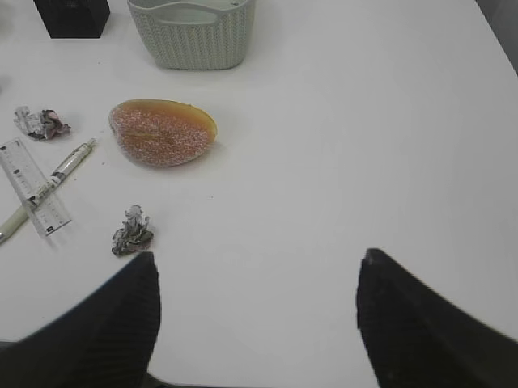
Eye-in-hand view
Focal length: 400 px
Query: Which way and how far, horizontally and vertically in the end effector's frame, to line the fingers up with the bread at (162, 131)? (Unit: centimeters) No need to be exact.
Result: The gripper should go 9 cm left and 5 cm down.
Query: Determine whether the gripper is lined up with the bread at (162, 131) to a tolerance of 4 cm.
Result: No
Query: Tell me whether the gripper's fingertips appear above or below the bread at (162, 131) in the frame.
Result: The gripper's fingertips appear below the bread at (162, 131) in the frame.
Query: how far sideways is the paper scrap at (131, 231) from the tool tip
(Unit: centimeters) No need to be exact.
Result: Around 11 cm left.
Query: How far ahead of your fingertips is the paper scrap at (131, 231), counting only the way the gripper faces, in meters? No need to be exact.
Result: 0.21 m ahead.
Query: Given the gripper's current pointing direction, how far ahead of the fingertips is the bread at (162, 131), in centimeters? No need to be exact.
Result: The bread at (162, 131) is 28 cm ahead.
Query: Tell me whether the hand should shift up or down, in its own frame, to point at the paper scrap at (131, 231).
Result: It's down in the gripper's frame.
